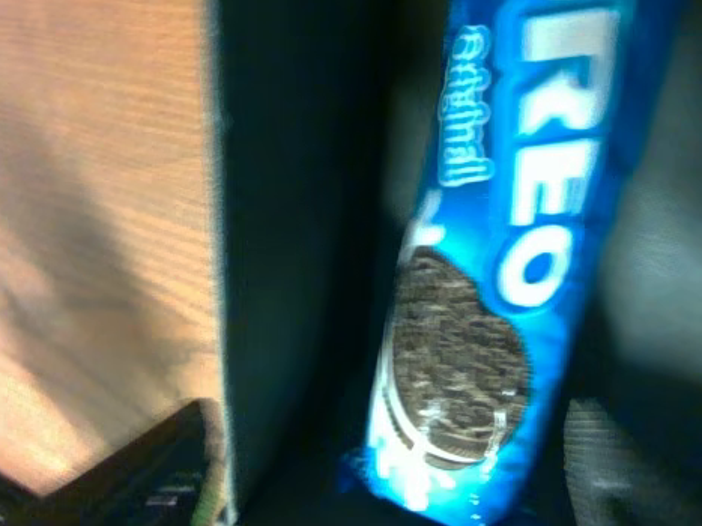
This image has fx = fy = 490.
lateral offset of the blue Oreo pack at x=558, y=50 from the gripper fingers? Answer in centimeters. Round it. right by 3 centimeters
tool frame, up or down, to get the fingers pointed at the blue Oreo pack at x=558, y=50 up
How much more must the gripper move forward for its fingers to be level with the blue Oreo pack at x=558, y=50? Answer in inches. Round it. 1 inch
